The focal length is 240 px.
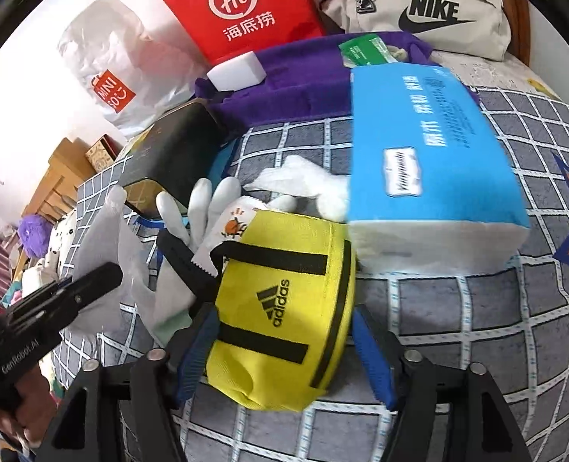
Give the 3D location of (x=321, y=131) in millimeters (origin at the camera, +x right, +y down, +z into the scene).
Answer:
(35, -95, 213)

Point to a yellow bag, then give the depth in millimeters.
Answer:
(279, 300), 121 millimeters

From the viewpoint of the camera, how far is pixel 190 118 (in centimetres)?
21.1

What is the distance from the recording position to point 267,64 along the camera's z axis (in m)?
0.346

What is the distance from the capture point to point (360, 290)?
127mm

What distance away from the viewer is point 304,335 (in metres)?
0.109

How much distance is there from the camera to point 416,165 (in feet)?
0.295

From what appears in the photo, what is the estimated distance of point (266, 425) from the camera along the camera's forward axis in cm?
10.7

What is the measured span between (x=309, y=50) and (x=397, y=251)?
37.4 centimetres

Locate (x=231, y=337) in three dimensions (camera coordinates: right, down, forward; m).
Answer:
(-0.029, 0.057, 0.118)

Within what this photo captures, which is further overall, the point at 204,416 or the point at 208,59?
the point at 208,59

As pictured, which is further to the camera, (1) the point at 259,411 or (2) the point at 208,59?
(2) the point at 208,59

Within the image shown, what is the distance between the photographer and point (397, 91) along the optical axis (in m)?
0.120

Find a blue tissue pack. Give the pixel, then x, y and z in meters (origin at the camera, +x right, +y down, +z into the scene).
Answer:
(428, 148), at (0.065, -0.039, 0.091)

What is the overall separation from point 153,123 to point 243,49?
24.8 cm

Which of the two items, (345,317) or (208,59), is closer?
(345,317)

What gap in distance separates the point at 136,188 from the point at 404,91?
0.743ft

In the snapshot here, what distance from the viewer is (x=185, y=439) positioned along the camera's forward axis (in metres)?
0.109

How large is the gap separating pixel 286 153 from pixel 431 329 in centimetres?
17.8
